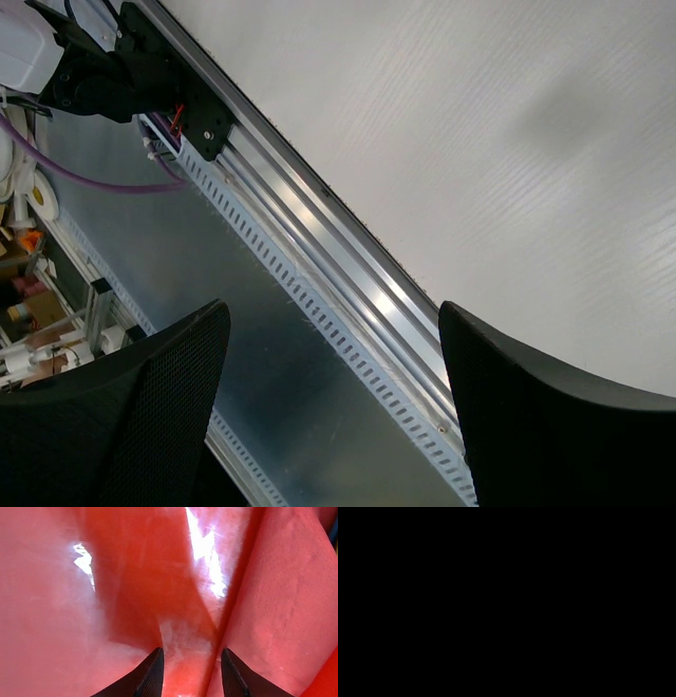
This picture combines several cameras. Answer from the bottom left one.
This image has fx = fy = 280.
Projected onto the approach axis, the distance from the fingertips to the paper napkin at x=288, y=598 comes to one centimetre.
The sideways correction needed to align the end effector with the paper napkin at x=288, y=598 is five centimetres right.
